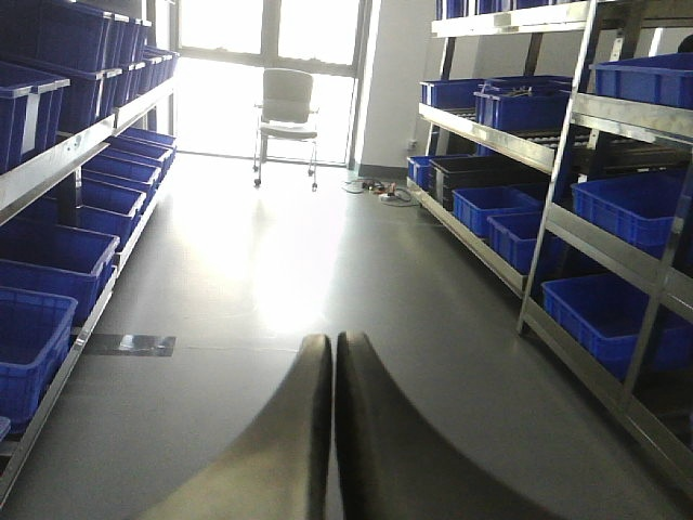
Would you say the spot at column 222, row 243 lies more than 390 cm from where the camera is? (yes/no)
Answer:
no
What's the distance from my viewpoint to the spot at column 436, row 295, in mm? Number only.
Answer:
2538
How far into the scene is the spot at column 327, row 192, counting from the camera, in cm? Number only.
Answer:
419.6
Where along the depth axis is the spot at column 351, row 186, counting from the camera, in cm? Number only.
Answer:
445.1
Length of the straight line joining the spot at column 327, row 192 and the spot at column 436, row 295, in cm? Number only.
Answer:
185.4
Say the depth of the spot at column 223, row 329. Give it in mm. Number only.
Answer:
2035
